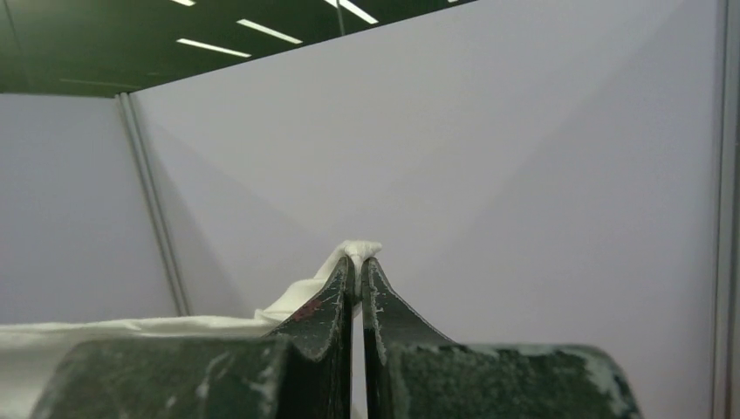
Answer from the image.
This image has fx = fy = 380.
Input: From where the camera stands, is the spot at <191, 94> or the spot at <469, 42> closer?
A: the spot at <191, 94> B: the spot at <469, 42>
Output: B: the spot at <469, 42>
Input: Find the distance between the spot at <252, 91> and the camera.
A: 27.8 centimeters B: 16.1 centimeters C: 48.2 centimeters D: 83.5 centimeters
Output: D: 83.5 centimeters
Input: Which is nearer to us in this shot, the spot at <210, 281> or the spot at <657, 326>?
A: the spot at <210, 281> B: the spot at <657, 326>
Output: B: the spot at <657, 326>
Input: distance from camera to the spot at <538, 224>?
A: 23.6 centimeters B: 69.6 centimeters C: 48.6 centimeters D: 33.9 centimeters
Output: B: 69.6 centimeters
